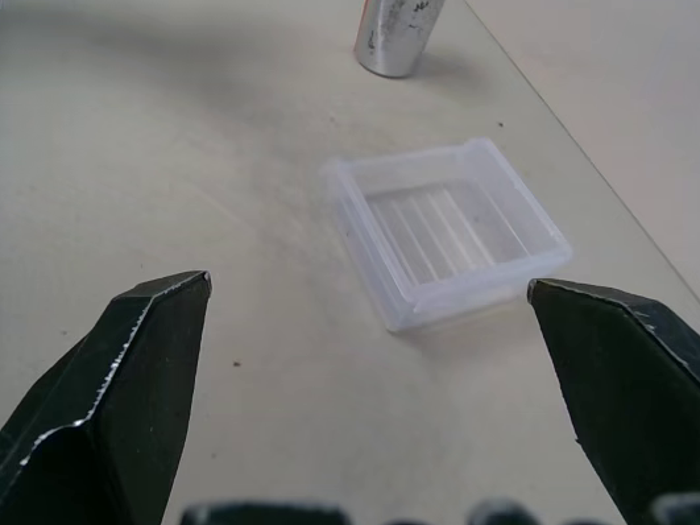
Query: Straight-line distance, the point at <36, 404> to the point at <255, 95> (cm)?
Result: around 31 centimetres
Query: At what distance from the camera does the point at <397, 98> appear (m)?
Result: around 0.37 metres
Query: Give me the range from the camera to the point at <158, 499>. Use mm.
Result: around 74 millimetres
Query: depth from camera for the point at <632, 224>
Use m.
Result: around 0.35 metres
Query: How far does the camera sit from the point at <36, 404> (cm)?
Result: around 6 centimetres
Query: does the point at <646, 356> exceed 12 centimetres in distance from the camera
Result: no
